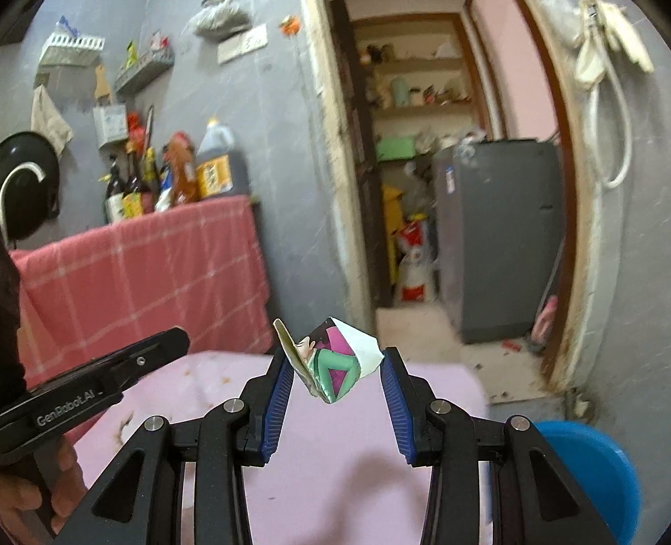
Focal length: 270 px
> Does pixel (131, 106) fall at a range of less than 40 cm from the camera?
no
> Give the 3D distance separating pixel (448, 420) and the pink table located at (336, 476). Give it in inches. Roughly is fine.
roughly 6 in
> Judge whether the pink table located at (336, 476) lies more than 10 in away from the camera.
no
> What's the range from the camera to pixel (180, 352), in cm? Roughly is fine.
roughly 15 cm
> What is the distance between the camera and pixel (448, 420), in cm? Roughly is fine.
roughly 7 cm
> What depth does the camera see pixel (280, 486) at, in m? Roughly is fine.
roughly 0.17 m
